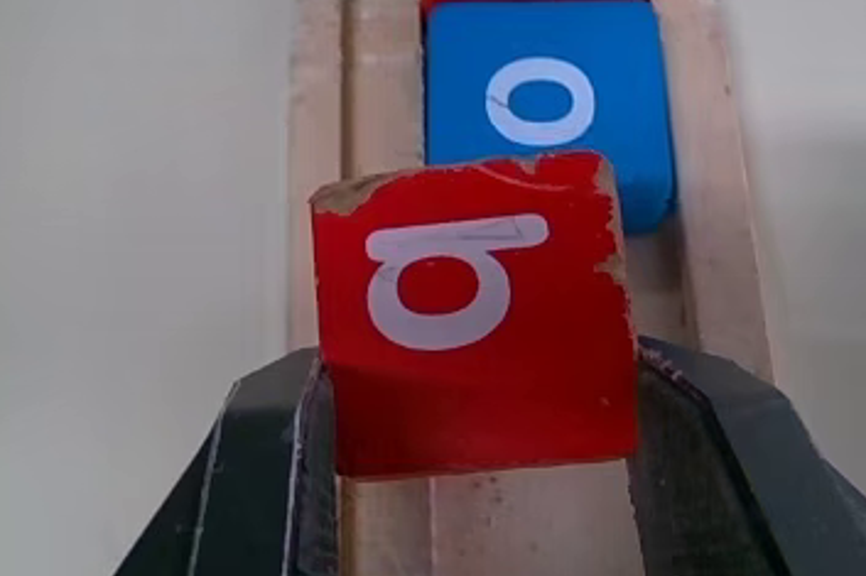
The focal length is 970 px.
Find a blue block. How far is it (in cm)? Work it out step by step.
Location: (526, 77)
Edge pixels: (428, 116), (668, 116)
Apparent size = 668 - 428 = 240 px
True size ≈ 3.1 cm
Distance = focal length × true size / apparent size = 970 × 3.1 / 240 = 12.5 cm
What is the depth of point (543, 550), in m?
0.11
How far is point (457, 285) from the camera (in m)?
0.10
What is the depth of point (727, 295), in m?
0.12
